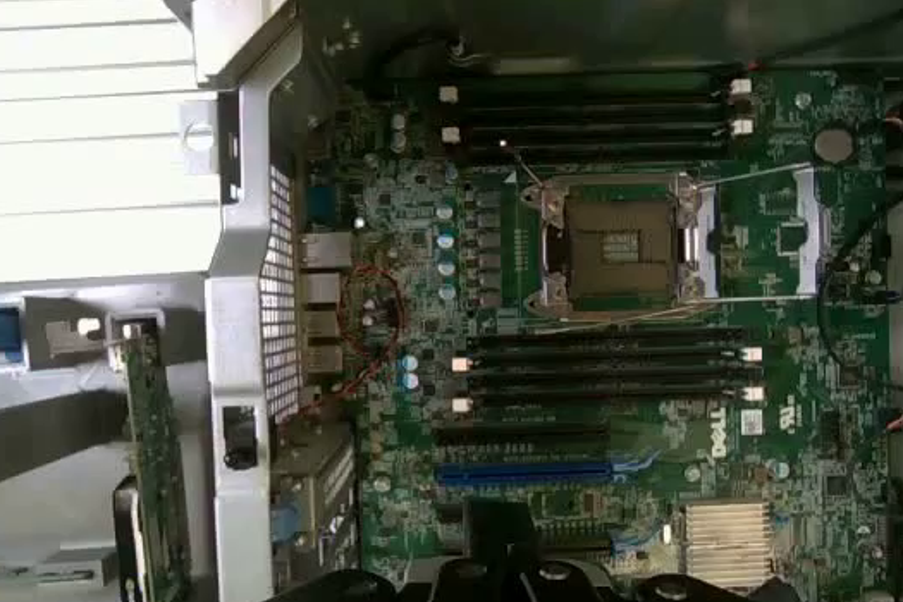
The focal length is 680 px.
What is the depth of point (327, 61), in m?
0.274
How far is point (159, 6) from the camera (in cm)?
36.7
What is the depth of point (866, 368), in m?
0.363
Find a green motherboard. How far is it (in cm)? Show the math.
Pixel: (669, 432)
Edges: (344, 364), (887, 353)
Size in the image = √((887 - 344)² + (364 - 353)²) = 543 px
Actual size ≈ 29.3 cm
Depth = focal length · actual size / size in the image = 680 · 29.3 / 543 = 36.7 cm
